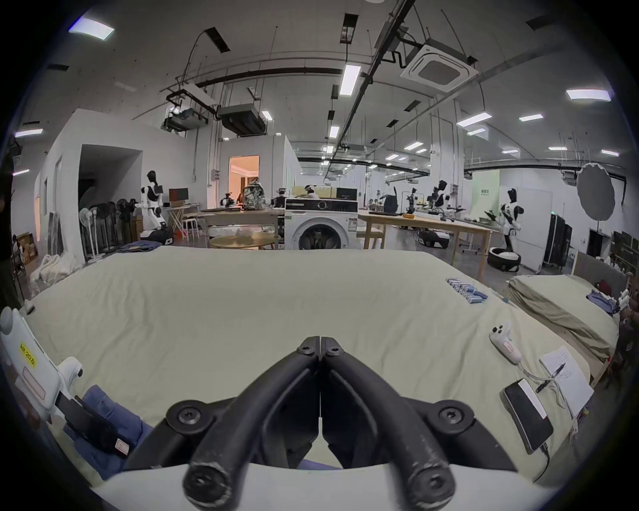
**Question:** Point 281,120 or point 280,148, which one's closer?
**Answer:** Point 280,148.

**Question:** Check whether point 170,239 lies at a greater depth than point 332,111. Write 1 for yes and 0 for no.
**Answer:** 0

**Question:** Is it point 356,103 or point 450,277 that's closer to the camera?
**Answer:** Point 450,277.

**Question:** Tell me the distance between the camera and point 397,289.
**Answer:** About 60 centimeters.

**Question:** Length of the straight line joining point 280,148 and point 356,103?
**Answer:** About 292 centimeters.

